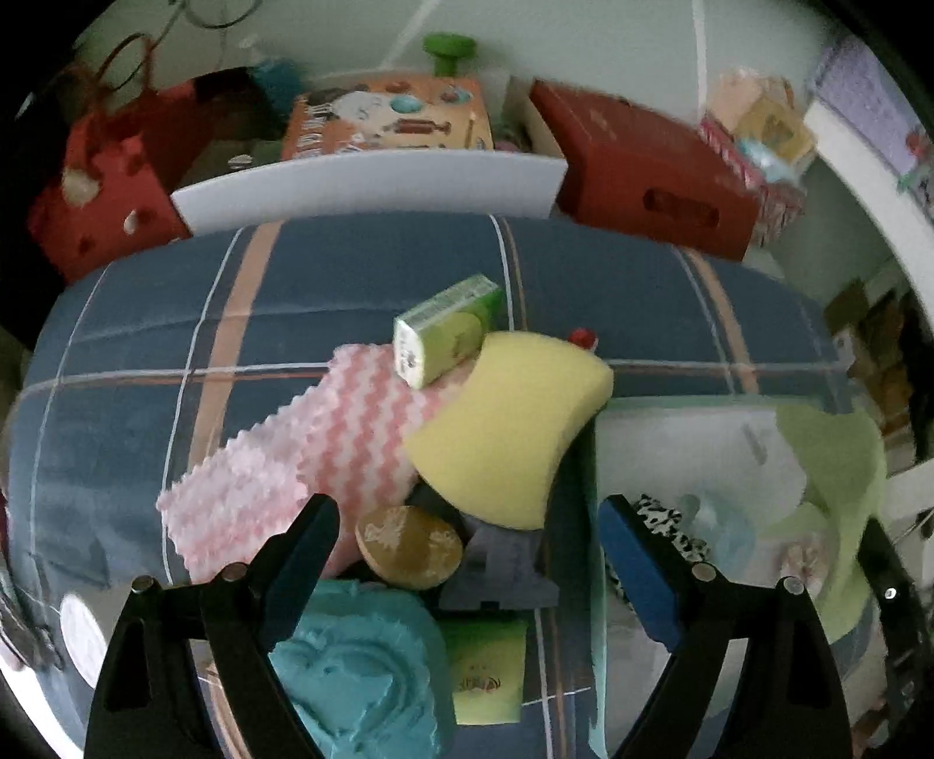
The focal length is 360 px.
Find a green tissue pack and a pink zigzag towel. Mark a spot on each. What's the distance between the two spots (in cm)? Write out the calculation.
Green tissue pack: pixel (443, 330), depth ≈ 17.8 cm
Pink zigzag towel: pixel (303, 462), depth ≈ 17.9 cm
Offset across the image ≈ 10.3 cm
Depth offset = 17.9 − 17.8 = 0.1 cm
Straight-line distance = √(offset across the image² + depth offset²) = √(10.3² + 0.1²) = 10.3 cm
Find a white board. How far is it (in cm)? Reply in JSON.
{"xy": [368, 187], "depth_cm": 27.9}
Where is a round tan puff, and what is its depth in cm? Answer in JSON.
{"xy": [408, 546], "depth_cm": 15.6}
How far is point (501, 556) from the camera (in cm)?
16.3
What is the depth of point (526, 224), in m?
0.29
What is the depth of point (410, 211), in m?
0.28
